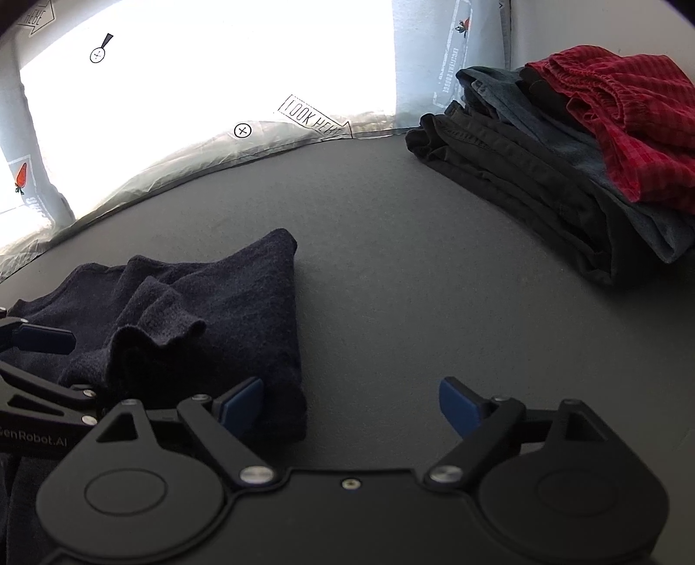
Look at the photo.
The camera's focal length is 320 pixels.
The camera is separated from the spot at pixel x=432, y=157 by 15.2 inches.
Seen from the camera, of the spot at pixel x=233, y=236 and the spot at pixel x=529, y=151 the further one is the spot at pixel x=233, y=236.
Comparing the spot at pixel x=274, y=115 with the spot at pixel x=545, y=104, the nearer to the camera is the spot at pixel x=545, y=104.
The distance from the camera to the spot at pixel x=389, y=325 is 8.6 inches.
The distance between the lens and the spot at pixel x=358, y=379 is 7.6 inches.
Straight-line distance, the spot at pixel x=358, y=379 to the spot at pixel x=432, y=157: 12.6 inches.
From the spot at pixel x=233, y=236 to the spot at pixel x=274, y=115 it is 11.1 inches.
